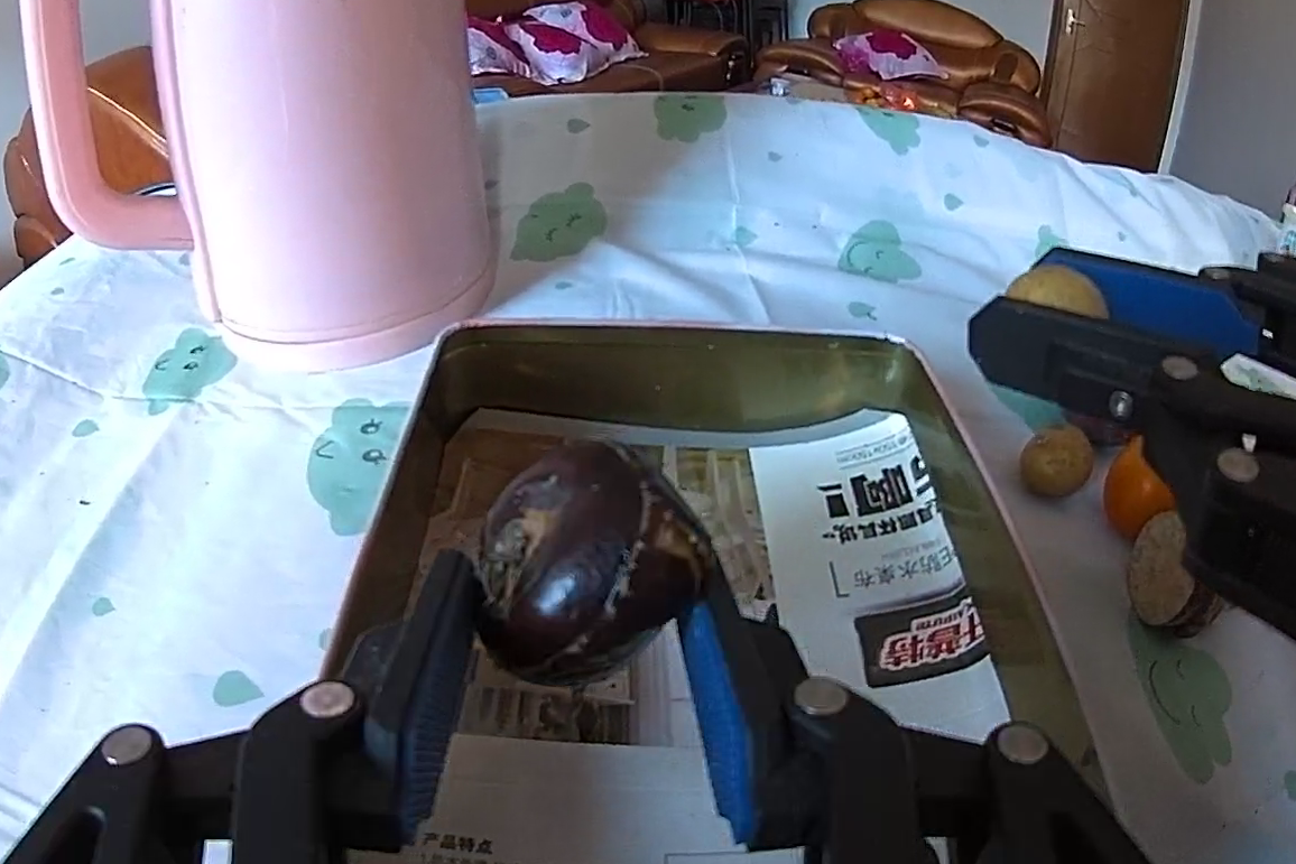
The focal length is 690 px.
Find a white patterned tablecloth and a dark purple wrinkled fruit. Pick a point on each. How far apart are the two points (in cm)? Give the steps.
White patterned tablecloth: at (35, 482), depth ≈ 20.4 cm
Dark purple wrinkled fruit: at (584, 560), depth ≈ 9.9 cm
Gap in the image plane ≈ 21.1 cm
Depth gap = 20.4 - 9.9 = 10.5 cm
Straight-line distance = √(gap in the image plane² + depth gap²) = √(21.1² + 10.5²) = 23.6 cm
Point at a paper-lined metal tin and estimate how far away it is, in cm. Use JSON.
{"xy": [953, 443], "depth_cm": 16.7}
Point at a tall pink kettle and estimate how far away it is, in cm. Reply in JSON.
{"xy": [326, 79], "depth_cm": 21.6}
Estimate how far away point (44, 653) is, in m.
0.150
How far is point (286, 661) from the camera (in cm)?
16.1
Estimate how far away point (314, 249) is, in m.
0.247
